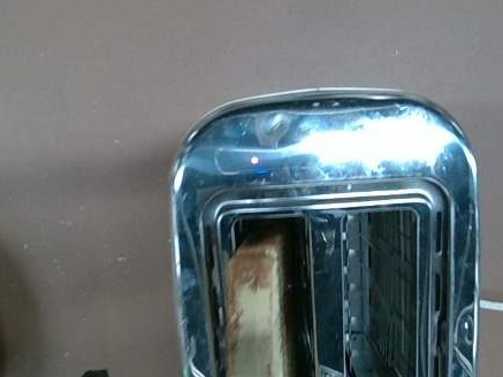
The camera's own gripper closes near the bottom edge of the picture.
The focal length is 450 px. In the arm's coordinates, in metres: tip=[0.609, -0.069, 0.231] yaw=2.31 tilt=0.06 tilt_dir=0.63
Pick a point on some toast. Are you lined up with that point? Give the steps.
Toast: pixel (260, 351)
Where the gripper would land: (245, 352)
Gap right in the image: about 0.006 m
Gap up in the image: about 0.000 m
Image right, in the arm's axes = (cos(yaw), sin(yaw)) = (cos(2.31), sin(2.31)) = (-0.674, 0.739)
Image up, in the arm's axes = (-sin(yaw), cos(yaw)) = (-0.739, -0.674)
Move = gap right * image right + gap up * image up = 0.006 * (-0.674, 0.739) + 0.000 * (-0.739, -0.674) = (-0.004, 0.004) m
New position = tip + move = (0.609, -0.069) + (-0.004, 0.004) = (0.605, -0.065) m
Length of the move = sqrt((-0.004)^2 + 0.004^2) = 0.006 m
Lined up (within 0.02 m)? 0.006 < 0.02, so yes
